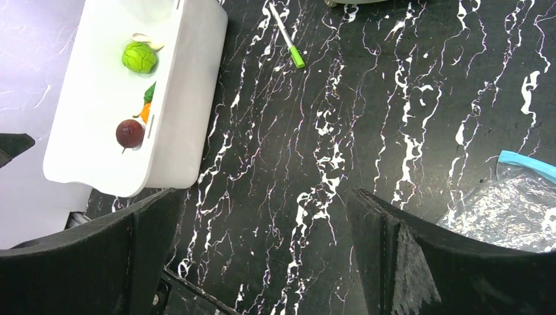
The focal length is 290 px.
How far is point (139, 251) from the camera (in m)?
0.101
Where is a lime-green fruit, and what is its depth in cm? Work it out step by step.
Position in the image: (139, 59)
Edge pixels: (133, 70), (146, 44)
Apparent size = √((146 - 133)² + (70 - 44)²) = 29 px
True size ≈ 6.5 cm
Depth = focal length · true size / apparent size = 290 · 6.5 / 29 = 65.0 cm
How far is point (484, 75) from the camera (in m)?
0.349
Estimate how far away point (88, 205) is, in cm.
71.0
